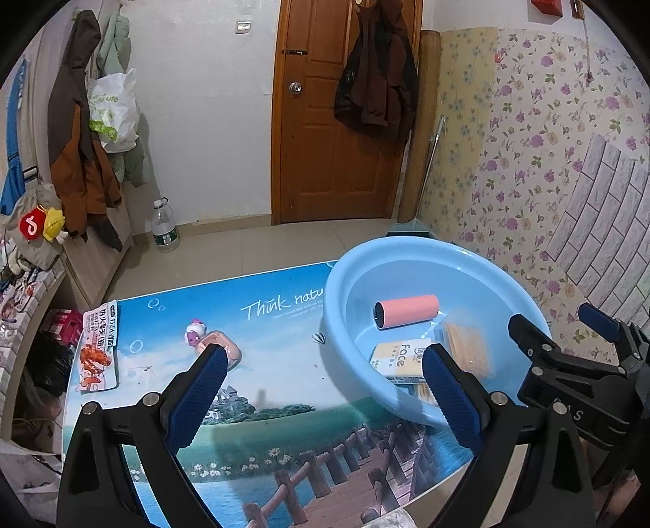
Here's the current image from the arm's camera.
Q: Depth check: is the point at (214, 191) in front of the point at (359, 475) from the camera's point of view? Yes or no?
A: No.
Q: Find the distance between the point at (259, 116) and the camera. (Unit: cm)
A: About 116.4cm.
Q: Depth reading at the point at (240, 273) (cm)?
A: About 123.6cm.
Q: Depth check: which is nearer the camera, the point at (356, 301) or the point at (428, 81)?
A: The point at (356, 301).
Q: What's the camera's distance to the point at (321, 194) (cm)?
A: About 158.9cm.
